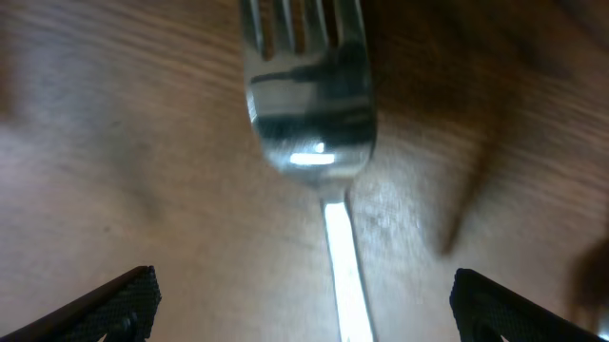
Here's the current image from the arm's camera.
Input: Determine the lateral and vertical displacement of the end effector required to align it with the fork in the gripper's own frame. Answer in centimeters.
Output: 0.2 centimeters right and 5.7 centimeters up
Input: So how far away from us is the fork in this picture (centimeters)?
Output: Approximately 6.6 centimeters
